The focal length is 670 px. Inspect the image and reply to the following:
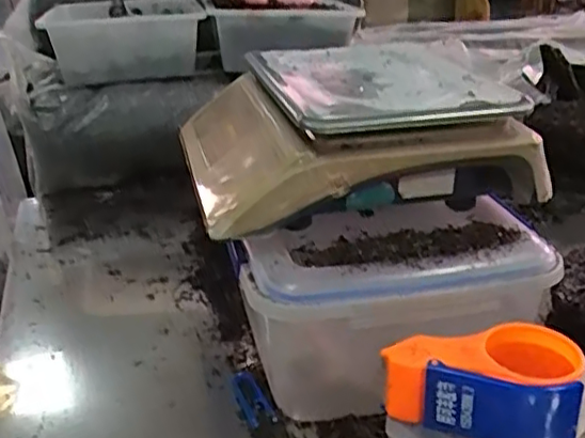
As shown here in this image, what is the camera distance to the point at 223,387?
71.2 cm

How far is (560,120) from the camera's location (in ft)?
3.895

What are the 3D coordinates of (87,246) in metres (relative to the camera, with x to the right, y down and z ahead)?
(-0.311, 0.041, 1.024)

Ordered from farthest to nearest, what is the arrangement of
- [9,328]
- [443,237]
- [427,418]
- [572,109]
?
[572,109] → [9,328] → [443,237] → [427,418]

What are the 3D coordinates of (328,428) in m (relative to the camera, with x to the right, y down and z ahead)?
(0.034, 0.199, 0.640)

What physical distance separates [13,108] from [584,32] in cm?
165.9

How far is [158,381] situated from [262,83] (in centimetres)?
39.6

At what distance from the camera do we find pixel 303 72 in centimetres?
87.7

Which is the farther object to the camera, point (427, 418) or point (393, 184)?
point (393, 184)

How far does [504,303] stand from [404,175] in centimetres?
15.2

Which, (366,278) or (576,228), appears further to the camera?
(576,228)

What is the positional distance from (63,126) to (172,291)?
38.8cm

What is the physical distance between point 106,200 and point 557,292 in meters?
0.761

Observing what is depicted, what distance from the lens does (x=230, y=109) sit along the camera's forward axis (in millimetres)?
829

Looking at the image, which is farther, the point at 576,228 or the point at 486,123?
the point at 576,228

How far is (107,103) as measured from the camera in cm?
110.2

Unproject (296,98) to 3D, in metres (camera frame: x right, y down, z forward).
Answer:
(0.005, -0.155, 0.866)

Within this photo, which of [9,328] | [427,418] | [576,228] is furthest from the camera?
[576,228]

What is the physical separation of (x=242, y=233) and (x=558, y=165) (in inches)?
28.52

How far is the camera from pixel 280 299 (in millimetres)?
589

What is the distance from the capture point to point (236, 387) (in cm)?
70.6

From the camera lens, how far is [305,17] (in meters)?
1.218

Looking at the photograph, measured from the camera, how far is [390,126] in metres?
0.635
